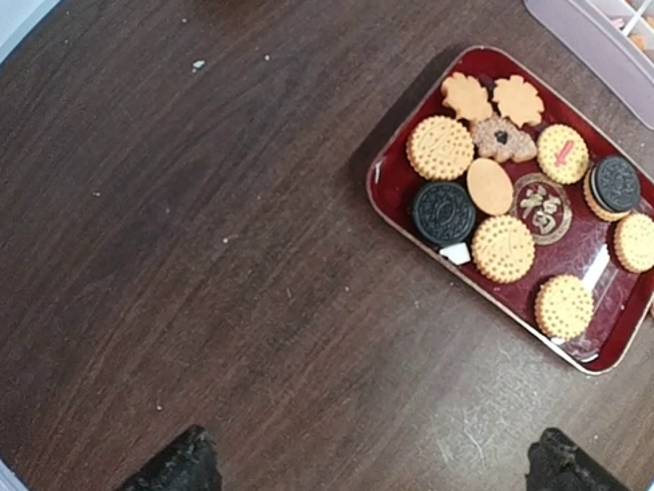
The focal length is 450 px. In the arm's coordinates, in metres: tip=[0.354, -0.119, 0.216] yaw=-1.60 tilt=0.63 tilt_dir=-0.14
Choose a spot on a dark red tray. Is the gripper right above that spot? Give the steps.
Dark red tray: at (585, 249)
Spot straight below the gripper: (348, 360)
Error right in the picture ≈ 0.184 m
Error up in the picture ≈ 0.078 m
Picture right, in the arm's axes = (cos(yaw), sin(yaw)) = (cos(-1.60), sin(-1.60)) = (-0.029, -1.000)
Picture up, in the arm's axes = (-sin(yaw), cos(yaw)) = (1.000, -0.029)
Move = error right · picture right + error up · picture up = 0.184 · (-0.029, -1.000) + 0.078 · (1.000, -0.029) = (0.073, -0.186) m
New position = tip + move = (0.354, -0.119) + (0.073, -0.186) = (0.427, -0.305) m
Length of the move = √(0.073² + (-0.186)²) = 0.200 m
Lined up (within 0.02 m)? 0.200 ≥ 0.02, so no
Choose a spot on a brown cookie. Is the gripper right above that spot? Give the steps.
Brown cookie: at (498, 139)
Spot straight below the gripper: (348, 360)
Error right in the picture ≈ 0.108 m
Error up in the picture ≈ 0.158 m
Picture right, in the arm's axes = (cos(yaw), sin(yaw)) = (cos(-1.60), sin(-1.60)) = (-0.029, -1.000)
Picture up, in the arm's axes = (-sin(yaw), cos(yaw)) = (1.000, -0.029)
Move = error right · picture right + error up · picture up = 0.108 · (-0.029, -1.000) + 0.158 · (1.000, -0.029) = (0.155, -0.113) m
New position = tip + move = (0.354, -0.119) + (0.155, -0.113) = (0.509, -0.232) m
Length of the move = √(0.155² + (-0.113)²) = 0.192 m
Lined up (within 0.02 m)? 0.192 ≥ 0.02, so no
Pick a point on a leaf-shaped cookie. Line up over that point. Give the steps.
Leaf-shaped cookie: at (466, 95)
Spot straight below the gripper: (348, 360)
Error right in the picture ≈ 0.084 m
Error up in the picture ≈ 0.190 m
Picture right, in the arm's axes = (cos(yaw), sin(yaw)) = (cos(-1.60), sin(-1.60)) = (-0.029, -1.000)
Picture up, in the arm's axes = (-sin(yaw), cos(yaw)) = (1.000, -0.029)
Move = error right · picture right + error up · picture up = 0.084 · (-0.029, -1.000) + 0.190 · (1.000, -0.029) = (0.188, -0.090) m
New position = tip + move = (0.354, -0.119) + (0.188, -0.090) = (0.542, -0.209) m
Length of the move = √(0.188² + (-0.090)²) = 0.208 m
Lined up before the move (within 0.02 m)? 0.208 ≥ 0.02, so no
